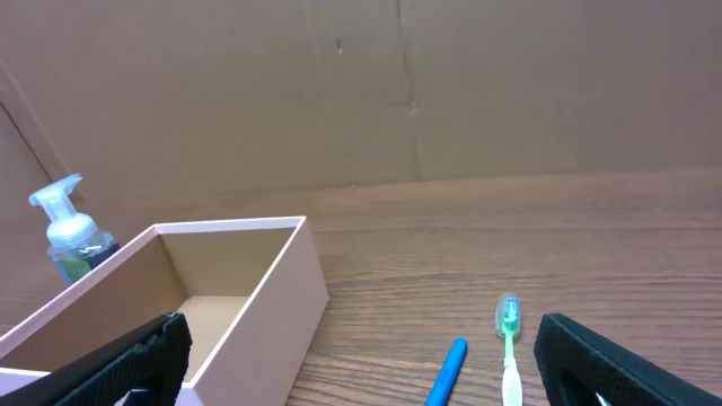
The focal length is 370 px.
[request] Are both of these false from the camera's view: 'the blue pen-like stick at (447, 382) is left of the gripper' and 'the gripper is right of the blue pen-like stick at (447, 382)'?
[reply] yes
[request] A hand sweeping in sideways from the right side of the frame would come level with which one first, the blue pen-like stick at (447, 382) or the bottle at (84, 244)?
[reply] the blue pen-like stick
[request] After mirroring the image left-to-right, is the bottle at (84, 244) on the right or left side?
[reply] right
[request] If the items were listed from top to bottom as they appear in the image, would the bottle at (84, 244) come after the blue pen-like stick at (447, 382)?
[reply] no
